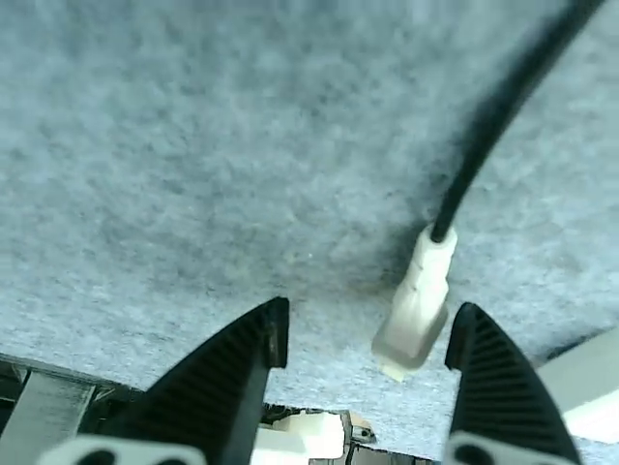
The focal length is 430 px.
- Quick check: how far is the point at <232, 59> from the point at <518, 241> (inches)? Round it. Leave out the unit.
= 3
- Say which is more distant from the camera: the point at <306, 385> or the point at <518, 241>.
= point at <306, 385>
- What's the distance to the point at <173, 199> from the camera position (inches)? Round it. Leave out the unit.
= 4
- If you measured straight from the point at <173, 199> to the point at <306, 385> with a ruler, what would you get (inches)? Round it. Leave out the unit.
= 5
